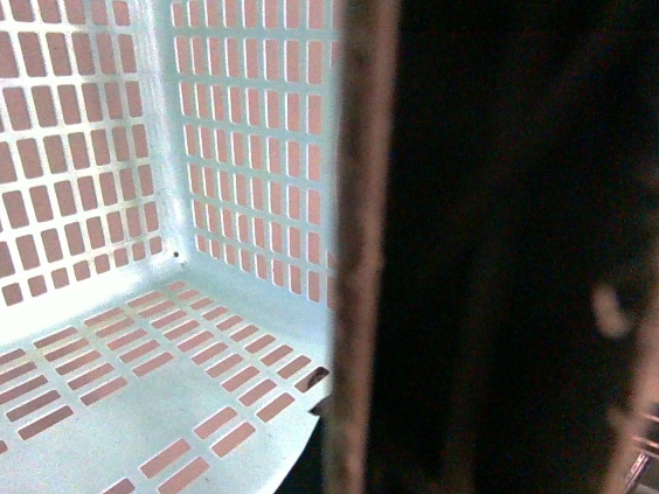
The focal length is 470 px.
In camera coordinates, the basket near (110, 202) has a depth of 0.30 meters.
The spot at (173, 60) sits 0.28 meters from the camera.
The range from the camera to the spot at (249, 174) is 0.28 meters.
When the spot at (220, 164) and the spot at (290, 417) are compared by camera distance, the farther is the spot at (220, 164).
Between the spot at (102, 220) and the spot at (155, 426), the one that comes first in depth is the spot at (155, 426).
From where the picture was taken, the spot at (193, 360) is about 0.27 meters away.
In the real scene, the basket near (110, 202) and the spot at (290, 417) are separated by 0.18 meters, point to point.
